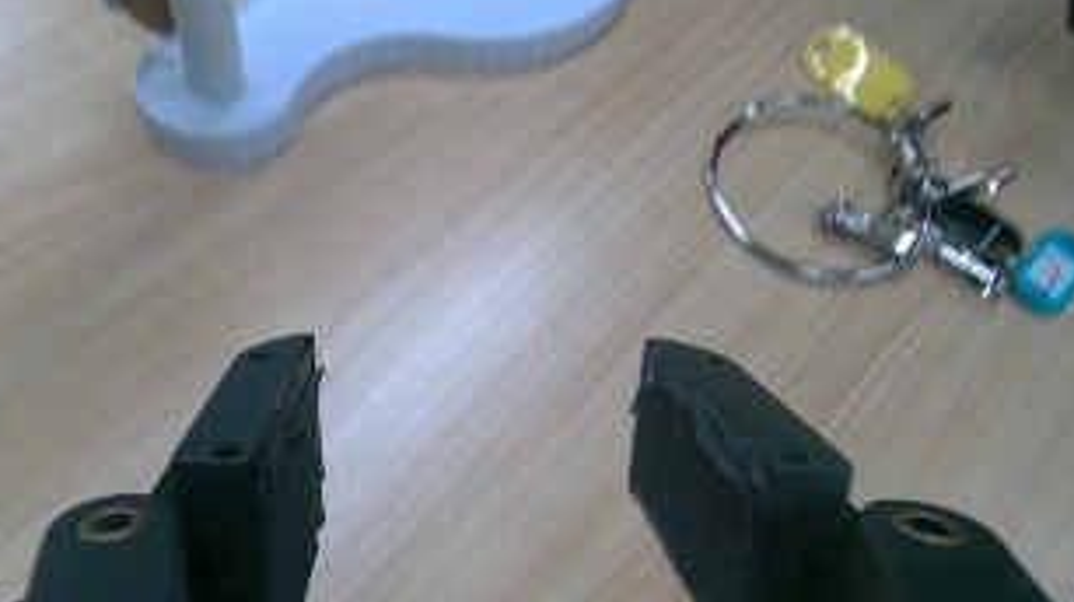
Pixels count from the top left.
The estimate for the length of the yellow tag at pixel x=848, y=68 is 4.4 cm.
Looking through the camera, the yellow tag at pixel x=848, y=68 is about 31.8 cm away.
